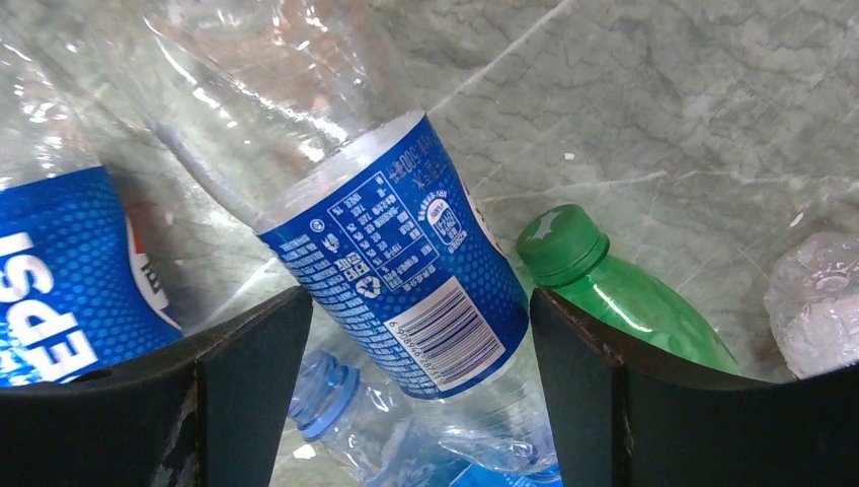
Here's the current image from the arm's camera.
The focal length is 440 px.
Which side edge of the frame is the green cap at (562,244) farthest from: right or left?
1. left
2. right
1.
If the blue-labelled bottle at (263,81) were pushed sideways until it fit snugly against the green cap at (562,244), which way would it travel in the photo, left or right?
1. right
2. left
1.
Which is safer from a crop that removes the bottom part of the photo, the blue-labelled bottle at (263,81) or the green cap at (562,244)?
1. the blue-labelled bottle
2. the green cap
1.
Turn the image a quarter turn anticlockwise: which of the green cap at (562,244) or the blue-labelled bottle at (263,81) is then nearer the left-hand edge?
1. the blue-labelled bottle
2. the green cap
1.
